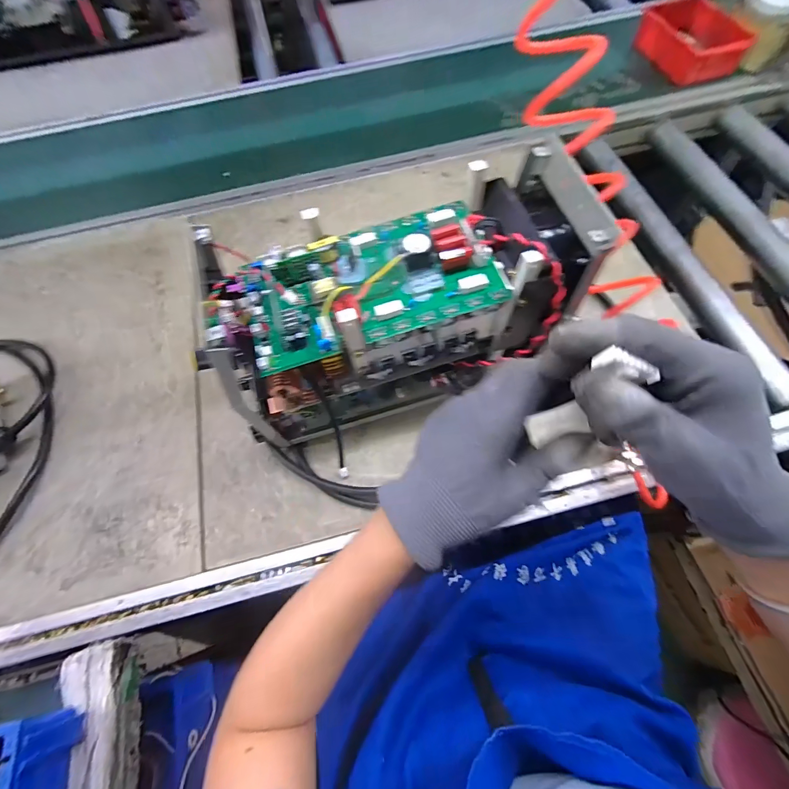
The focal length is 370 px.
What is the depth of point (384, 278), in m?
0.342
